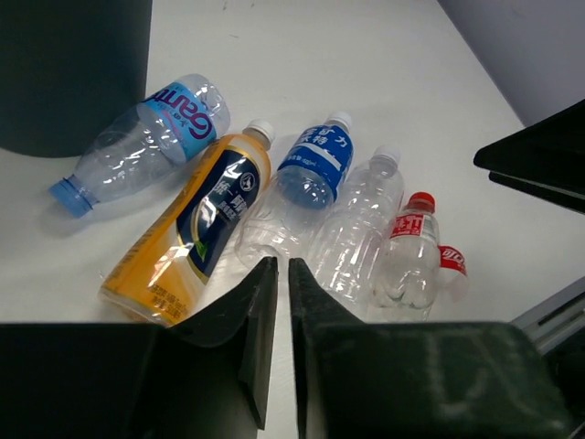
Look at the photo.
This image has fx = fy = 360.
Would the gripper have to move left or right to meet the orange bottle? left
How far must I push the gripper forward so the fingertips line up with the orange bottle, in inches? 3.5 in
